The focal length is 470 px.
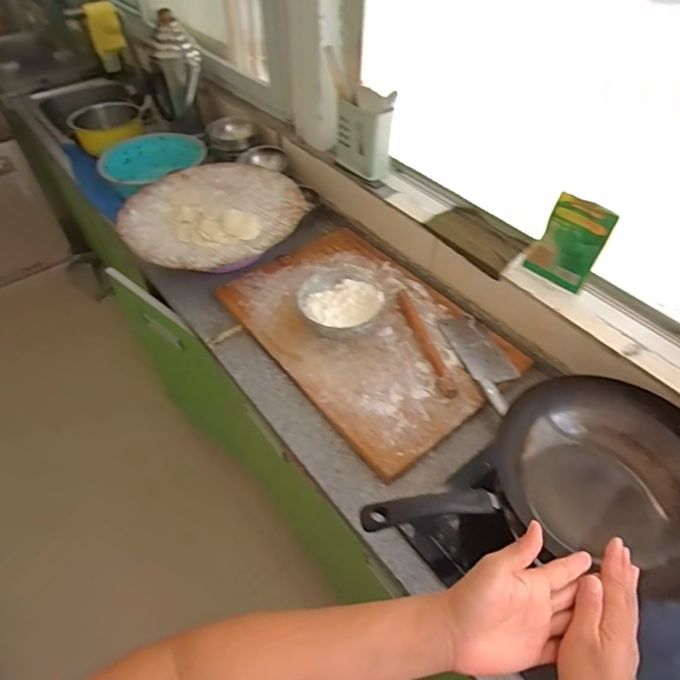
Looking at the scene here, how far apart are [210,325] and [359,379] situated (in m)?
0.35

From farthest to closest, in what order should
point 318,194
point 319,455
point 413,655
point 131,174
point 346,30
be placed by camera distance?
point 131,174 → point 318,194 → point 346,30 → point 319,455 → point 413,655

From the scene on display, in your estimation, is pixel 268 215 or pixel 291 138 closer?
pixel 268 215

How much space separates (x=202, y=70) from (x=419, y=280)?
917mm

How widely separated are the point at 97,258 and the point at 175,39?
139.7 centimetres

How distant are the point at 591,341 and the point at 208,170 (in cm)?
98.1

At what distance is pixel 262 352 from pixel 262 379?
6.7 cm

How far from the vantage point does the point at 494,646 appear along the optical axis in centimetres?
37.5

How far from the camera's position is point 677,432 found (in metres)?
0.70

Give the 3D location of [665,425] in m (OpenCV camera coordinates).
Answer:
(0.496, 0.130, 0.715)

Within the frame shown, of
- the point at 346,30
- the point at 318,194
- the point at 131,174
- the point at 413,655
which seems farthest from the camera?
the point at 131,174

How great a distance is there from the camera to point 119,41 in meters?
1.60

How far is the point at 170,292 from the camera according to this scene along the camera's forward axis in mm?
1074

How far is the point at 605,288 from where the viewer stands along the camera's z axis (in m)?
0.86

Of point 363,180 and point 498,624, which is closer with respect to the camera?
point 498,624

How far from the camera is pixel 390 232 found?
1.11 m

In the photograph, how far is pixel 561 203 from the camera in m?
0.85

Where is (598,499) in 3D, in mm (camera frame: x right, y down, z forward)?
(419, 259, 759)

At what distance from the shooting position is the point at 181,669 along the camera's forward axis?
0.34 meters

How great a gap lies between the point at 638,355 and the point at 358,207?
68.9 centimetres

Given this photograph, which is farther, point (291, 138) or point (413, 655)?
point (291, 138)

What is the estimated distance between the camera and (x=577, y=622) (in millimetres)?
398

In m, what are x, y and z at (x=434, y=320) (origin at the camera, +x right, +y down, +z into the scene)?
(0.202, -0.041, 0.999)
